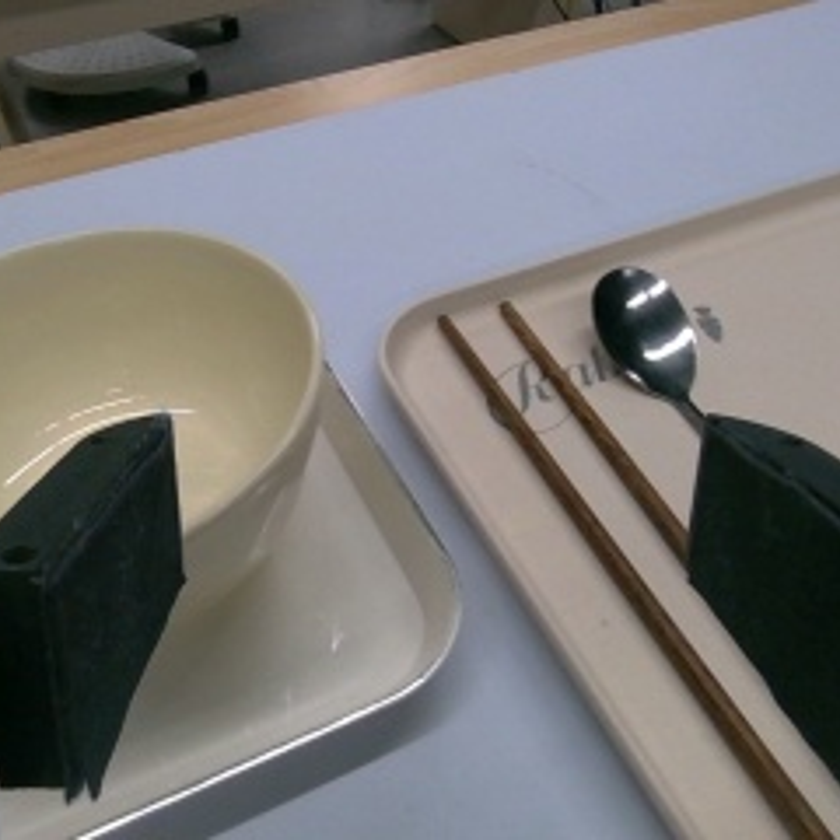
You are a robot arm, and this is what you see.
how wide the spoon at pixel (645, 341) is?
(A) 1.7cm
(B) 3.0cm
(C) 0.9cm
B
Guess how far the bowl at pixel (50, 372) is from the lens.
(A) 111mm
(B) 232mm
B
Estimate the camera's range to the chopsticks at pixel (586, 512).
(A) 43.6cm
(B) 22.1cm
B
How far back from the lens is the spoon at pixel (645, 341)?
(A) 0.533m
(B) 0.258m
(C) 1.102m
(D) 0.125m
B
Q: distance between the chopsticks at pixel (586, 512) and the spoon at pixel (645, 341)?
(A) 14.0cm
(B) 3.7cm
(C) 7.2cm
C
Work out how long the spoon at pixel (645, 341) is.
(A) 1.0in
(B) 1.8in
B
